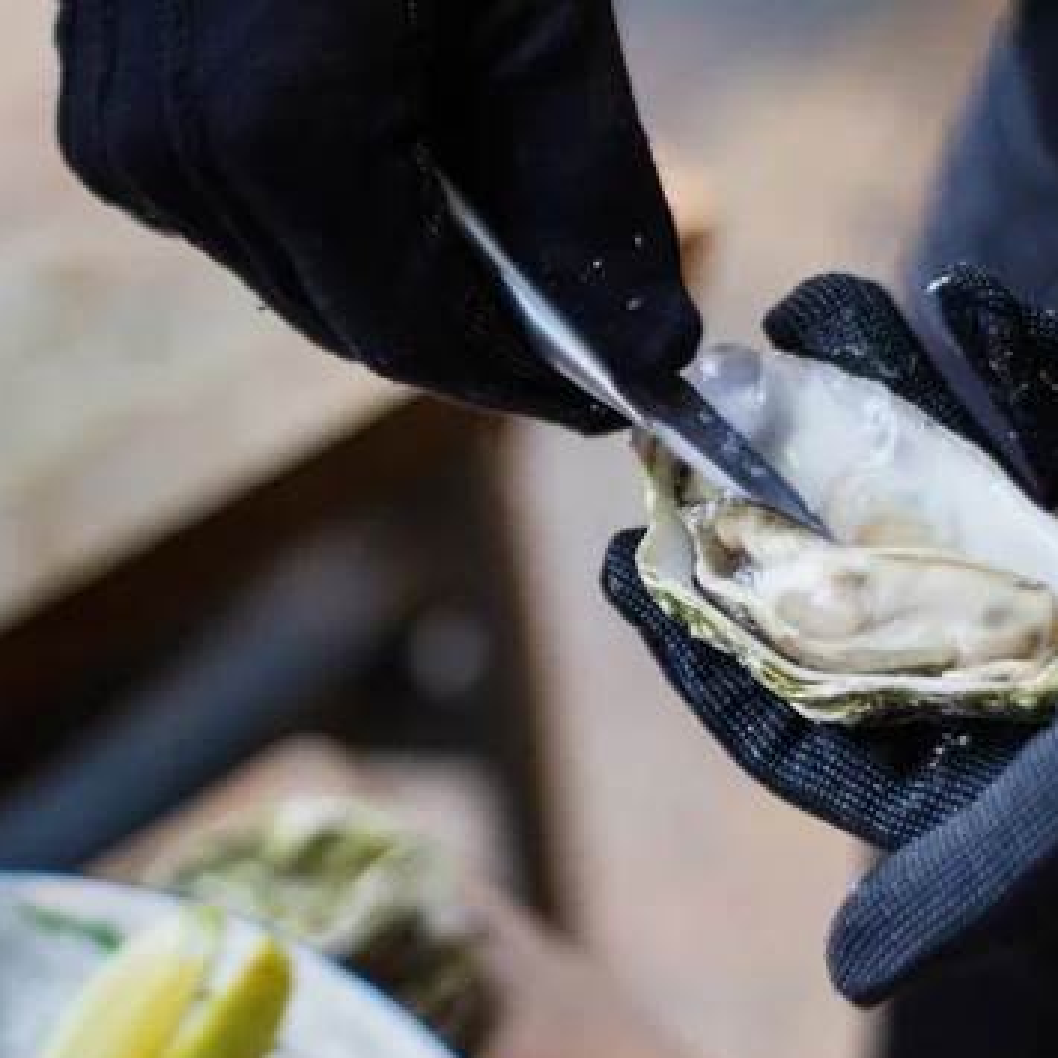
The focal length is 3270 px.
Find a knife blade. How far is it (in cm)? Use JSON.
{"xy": [639, 397], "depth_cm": 58.3}
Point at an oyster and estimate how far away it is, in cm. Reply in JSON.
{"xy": [886, 567], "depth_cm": 58.5}
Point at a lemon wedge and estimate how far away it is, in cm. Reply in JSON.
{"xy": [114, 1029], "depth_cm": 64.2}
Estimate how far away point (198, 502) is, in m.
0.839
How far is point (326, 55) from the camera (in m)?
0.595
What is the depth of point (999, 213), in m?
0.747
